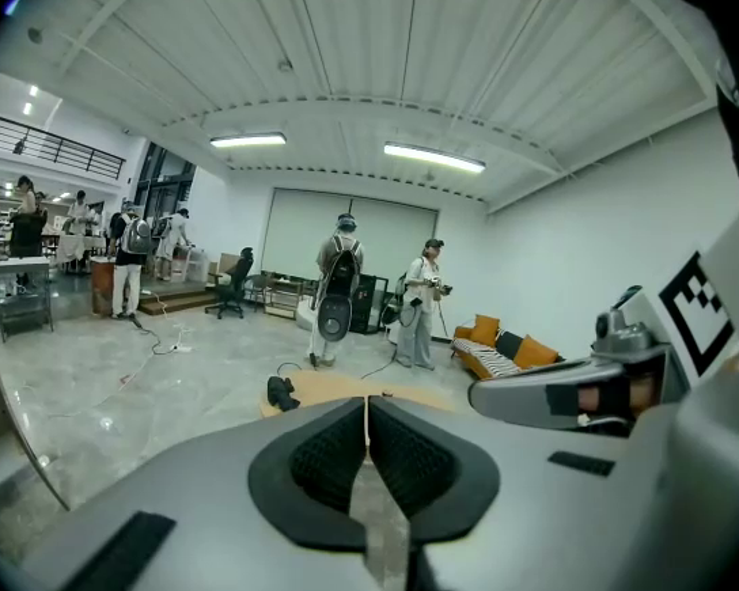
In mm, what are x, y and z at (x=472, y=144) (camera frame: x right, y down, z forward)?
(1238, -1826, 2027)

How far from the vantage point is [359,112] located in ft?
5.62

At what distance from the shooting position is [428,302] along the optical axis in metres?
2.43

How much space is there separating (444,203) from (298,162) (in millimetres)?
2865

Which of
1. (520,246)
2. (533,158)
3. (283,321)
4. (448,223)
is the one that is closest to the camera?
(533,158)

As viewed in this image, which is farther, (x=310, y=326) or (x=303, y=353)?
(x=310, y=326)

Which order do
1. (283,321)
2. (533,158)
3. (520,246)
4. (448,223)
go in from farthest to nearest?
(448,223), (283,321), (520,246), (533,158)

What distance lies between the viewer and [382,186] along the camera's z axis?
3.70 metres

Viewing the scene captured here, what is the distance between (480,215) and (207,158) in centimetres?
536.2

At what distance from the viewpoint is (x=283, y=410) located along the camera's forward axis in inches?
29.10

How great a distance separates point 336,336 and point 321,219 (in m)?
2.92

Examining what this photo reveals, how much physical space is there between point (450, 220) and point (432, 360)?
2.62 meters

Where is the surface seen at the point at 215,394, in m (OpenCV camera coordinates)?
(-1.153, 0.738, 1.223)

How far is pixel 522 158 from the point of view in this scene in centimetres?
174.1

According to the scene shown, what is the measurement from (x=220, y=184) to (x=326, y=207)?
8.405 ft

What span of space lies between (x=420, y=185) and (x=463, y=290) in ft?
7.15

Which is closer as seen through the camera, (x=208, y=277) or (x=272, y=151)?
(x=272, y=151)

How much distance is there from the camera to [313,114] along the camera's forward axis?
5.785ft

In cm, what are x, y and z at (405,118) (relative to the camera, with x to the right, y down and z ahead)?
(37.1, -179.9, 171.4)

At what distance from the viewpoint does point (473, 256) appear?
374.3 cm

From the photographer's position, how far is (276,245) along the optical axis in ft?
13.18

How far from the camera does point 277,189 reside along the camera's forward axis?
3923 mm

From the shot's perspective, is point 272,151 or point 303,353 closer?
point 303,353
